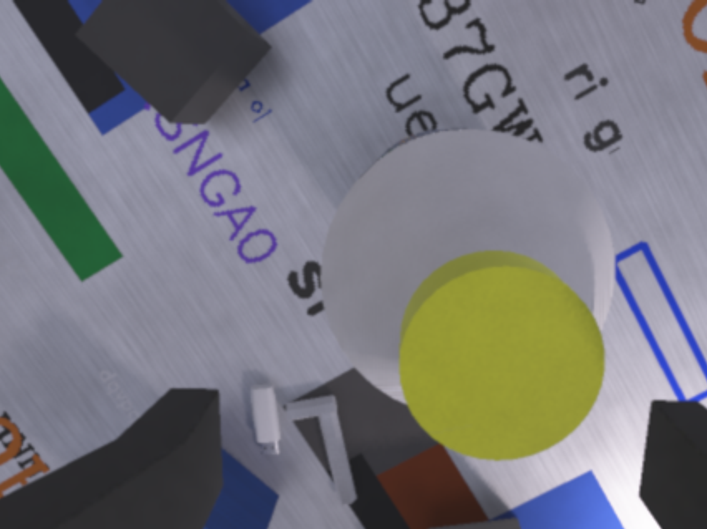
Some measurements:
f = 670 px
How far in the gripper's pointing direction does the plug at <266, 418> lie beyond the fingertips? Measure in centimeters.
15.9cm
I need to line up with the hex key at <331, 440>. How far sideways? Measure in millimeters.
35mm left
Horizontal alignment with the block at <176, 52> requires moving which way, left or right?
left
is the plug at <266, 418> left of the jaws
yes
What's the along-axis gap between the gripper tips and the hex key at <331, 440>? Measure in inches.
6.2in
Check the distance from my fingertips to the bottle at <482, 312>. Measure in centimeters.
4.1cm
